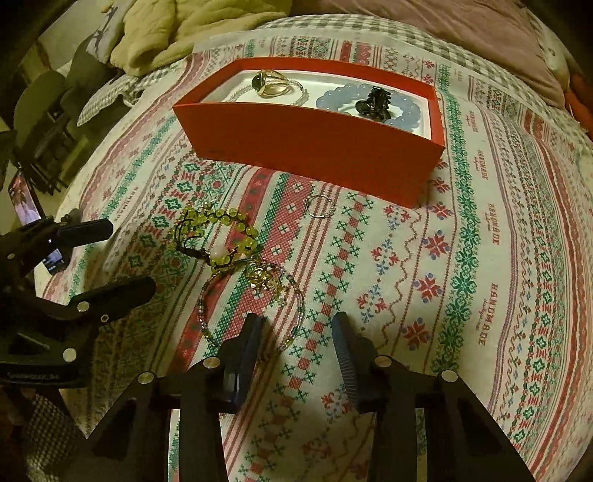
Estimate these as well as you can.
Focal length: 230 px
Say which is nearer to the lens: the spot at column 192, row 169 or the small gold charm at column 261, row 276. small gold charm at column 261, row 276
I'd like the distance from the camera to the dark clip at column 374, row 104. I need it in millimetres. Just the number. 118
Is the red box at column 315, row 148 less than 290 mm away from where the picture was taken? True or false? True.
Give an estimate of the distance between the dark clip at column 374, row 104 and the small gold charm at column 261, row 276. I need it in millimetres. Just the number. 133
Nearer to camera: the spot at column 286, row 355, or the spot at column 147, row 220? spot at column 286, row 355
Distance of the spot at column 192, row 260 from the lens? I need it in millimetres. Just the number. 139
distance camera the spot at column 317, row 233
I need it in millimetres. Just the number. 137
please estimate depth for the spot at column 473, row 337
I need it in millimetres. Just the number. 102
